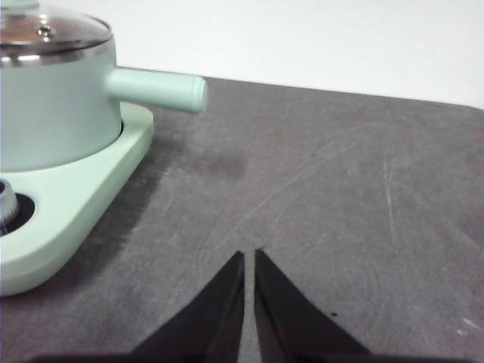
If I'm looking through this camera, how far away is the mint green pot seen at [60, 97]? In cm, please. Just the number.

25.5

